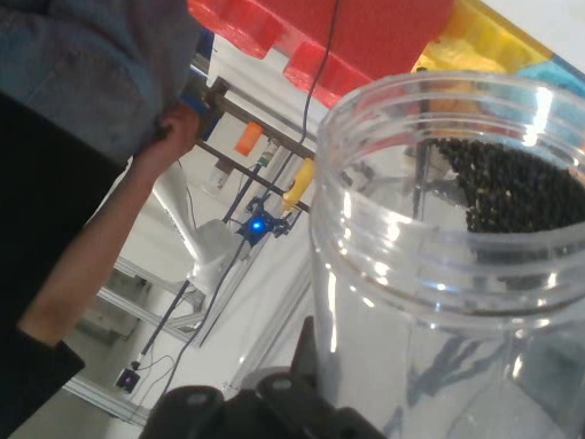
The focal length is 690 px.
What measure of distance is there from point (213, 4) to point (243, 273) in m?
2.62

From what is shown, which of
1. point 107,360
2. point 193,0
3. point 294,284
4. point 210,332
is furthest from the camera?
point 107,360

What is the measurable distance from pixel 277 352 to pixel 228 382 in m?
0.39

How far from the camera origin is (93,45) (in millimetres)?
969

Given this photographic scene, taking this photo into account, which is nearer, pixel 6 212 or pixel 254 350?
pixel 6 212

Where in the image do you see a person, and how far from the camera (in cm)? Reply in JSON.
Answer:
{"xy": [31, 179], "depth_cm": 92.6}

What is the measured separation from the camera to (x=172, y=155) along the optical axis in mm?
1081

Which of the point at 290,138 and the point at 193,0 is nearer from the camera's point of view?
the point at 193,0

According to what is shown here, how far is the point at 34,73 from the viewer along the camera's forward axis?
36.95 inches

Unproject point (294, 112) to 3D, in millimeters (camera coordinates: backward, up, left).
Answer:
(-1885, 290, -5)

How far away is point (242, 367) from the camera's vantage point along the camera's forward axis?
276.5cm

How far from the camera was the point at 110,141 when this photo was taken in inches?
39.77

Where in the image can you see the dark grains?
(517, 186)

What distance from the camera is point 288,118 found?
204.3 centimetres

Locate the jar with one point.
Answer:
(467,282)

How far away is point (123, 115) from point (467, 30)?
19.24 inches

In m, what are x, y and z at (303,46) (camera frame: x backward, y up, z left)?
(-0.874, 0.218, -0.014)

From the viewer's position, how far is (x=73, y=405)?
4.85 m

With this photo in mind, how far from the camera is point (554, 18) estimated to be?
573 millimetres

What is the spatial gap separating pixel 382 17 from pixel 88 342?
4.98 metres
